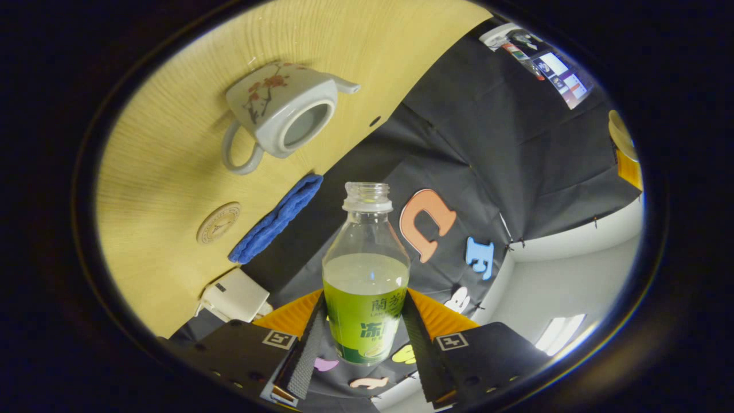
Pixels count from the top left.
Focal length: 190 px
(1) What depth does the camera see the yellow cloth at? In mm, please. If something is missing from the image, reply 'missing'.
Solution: missing
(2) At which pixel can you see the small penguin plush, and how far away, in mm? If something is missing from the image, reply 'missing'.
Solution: missing
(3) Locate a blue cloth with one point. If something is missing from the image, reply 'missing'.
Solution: 276,226
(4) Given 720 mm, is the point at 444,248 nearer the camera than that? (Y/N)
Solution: N
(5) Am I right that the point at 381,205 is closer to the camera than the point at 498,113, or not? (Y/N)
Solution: Y
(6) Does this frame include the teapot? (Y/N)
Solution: Y
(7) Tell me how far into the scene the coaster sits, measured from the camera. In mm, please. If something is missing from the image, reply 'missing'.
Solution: Around 209 mm.
